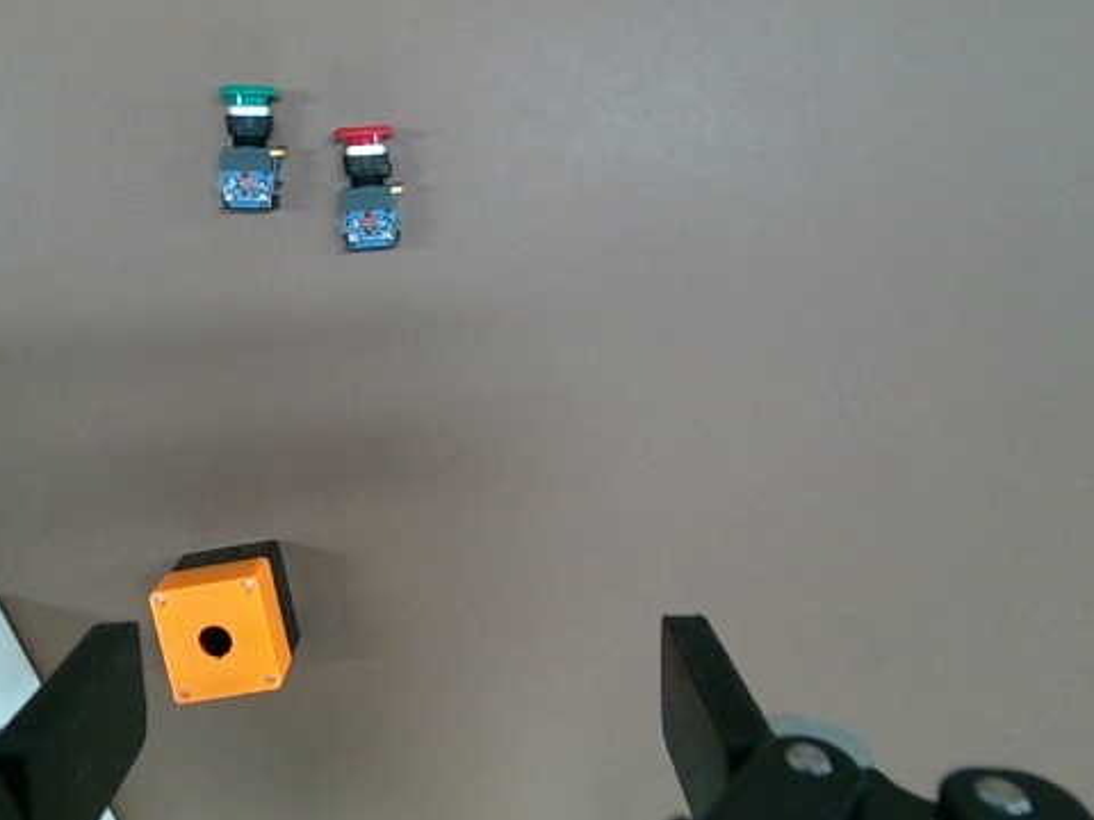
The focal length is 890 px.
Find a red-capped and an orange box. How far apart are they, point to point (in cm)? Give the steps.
Red-capped: at (368, 133), depth ≈ 55.6 cm
Orange box: at (224, 618), depth ≈ 56.6 cm
Offset in the image plane ≈ 32.4 cm
Depth offset = 56.6 − 55.6 = 1.0 cm
Distance = √(offset in the image plane² + depth offset²) = √(32.4² + 1.0²) = 32.4 cm
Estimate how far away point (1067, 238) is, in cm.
57.9
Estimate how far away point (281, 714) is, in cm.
64.1
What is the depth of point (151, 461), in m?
0.617
